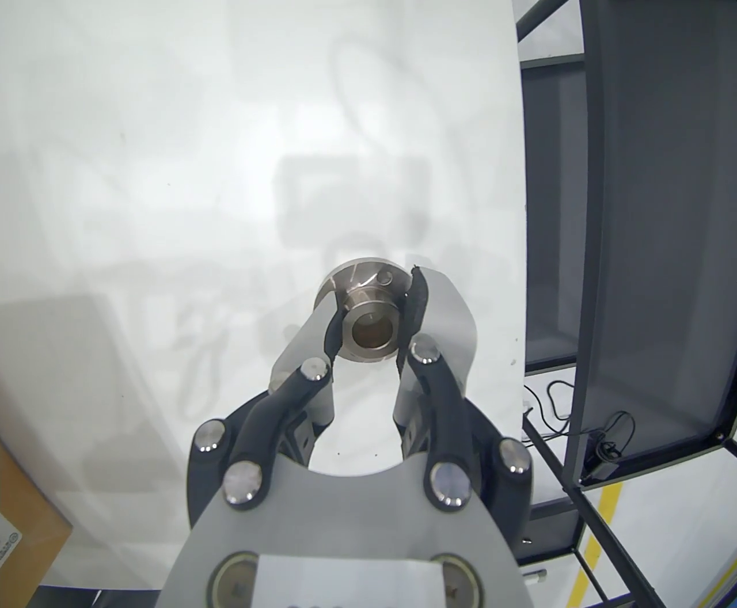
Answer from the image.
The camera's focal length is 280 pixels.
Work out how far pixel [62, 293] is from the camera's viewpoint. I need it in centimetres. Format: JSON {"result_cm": 13.1}
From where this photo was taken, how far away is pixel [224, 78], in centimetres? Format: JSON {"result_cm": 10.0}
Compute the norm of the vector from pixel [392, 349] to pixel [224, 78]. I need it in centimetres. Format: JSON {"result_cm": 13.0}
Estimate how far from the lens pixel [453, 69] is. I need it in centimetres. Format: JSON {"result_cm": 10.1}
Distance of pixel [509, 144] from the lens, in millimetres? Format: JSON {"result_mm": 112}
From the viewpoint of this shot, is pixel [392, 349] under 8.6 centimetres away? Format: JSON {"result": false}
